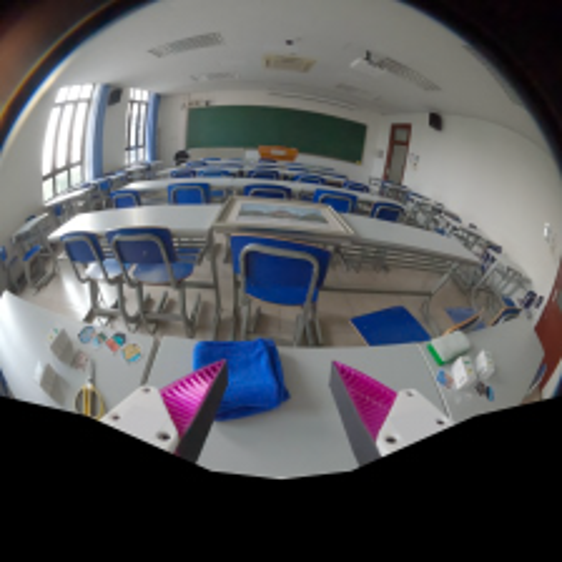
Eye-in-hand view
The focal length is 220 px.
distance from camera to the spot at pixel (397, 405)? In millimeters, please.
82
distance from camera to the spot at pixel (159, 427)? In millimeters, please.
61
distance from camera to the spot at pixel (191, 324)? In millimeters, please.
1366
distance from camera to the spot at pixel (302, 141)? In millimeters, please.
5540
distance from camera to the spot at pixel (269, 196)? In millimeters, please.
1622
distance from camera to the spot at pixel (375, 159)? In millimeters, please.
6059
